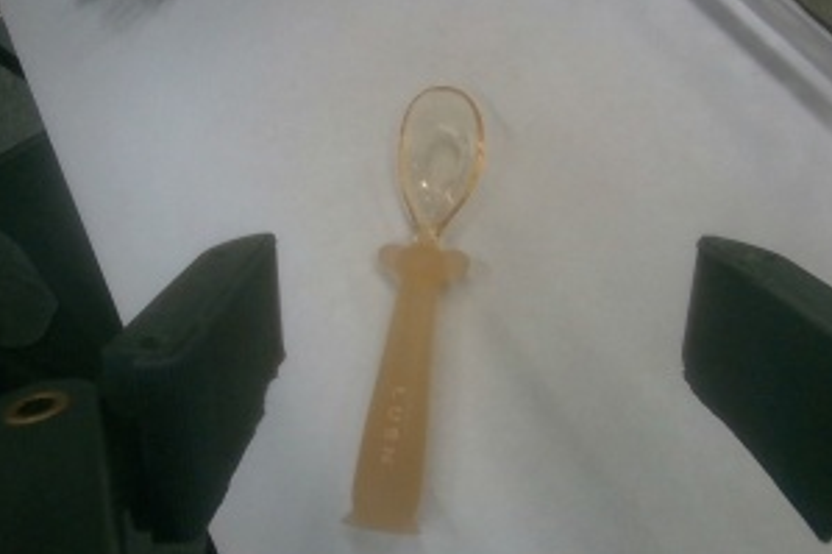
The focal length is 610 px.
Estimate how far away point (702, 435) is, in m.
0.165
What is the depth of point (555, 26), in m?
0.213
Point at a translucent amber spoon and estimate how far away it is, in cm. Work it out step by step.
Pixel: (443, 137)
Opposite edges: (382, 526), (451, 89)
Apparent size = sqrt((451 - 382)**2 + (526 - 89)**2) = 442 px
Actual size ~ 13.7 cm
Distance = focal length * actual size / apparent size = 610 * 13.7 / 442 = 18.9 cm
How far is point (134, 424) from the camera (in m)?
0.065
